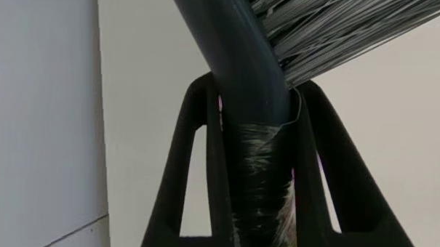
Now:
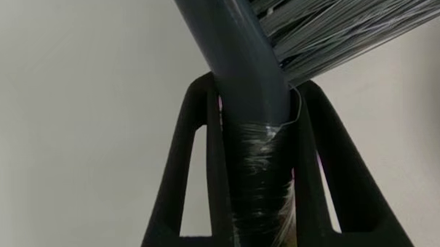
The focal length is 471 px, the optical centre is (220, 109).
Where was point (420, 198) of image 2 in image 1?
out of view
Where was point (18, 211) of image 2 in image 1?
[129, 80]
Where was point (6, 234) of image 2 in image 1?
[114, 96]
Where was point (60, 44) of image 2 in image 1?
out of view
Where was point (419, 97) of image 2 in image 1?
out of view
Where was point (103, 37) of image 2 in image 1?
out of view
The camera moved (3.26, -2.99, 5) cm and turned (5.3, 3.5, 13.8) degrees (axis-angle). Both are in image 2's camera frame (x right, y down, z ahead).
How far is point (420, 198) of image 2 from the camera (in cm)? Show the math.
Match in image 1: out of view, so can't triangulate
Estimated depth ≈ 19.3 cm
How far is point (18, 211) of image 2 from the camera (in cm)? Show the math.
Match in image 1: (129, 80)
Lens distortion: small
With the camera's turn undone = (129, 80) rotated by (-5.3, -3.5, -13.8) degrees = (100, 149)
Disparity in x = 100 − 18 = 82 px
Pixels from centre = 100 − 220 = -120 px
Depth = (focal length × move right − pixels from centre × move ahead) ÷ disparity = (471 × 3.26 − (-120) × 5) ÷ 82 = (1535.46 − (-600)) ÷ 82 = 2135.46 ÷ 82 = 26.0 cm
